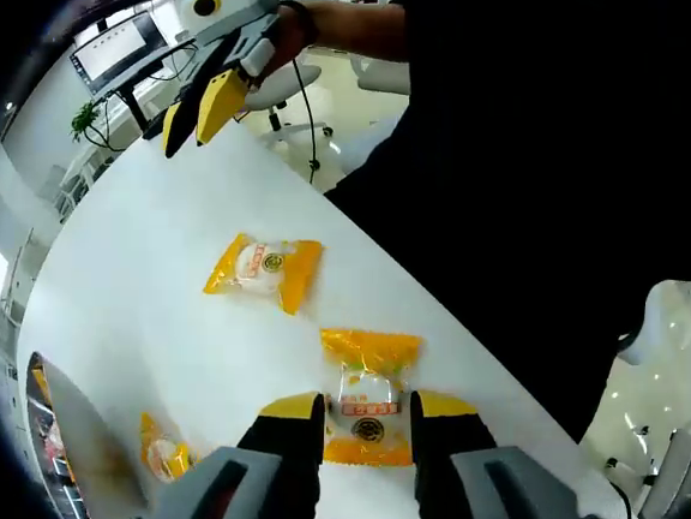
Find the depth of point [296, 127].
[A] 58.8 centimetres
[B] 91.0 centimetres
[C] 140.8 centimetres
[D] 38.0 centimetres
[C]

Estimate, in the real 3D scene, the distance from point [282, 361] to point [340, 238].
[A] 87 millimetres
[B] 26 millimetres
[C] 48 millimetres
[A]

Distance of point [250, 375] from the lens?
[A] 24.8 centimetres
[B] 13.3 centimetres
[B]

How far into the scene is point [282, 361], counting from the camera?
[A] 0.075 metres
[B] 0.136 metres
[B]

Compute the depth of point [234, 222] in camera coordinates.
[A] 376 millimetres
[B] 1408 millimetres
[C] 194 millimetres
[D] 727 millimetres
[C]

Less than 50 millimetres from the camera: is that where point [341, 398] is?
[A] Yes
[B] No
[B]

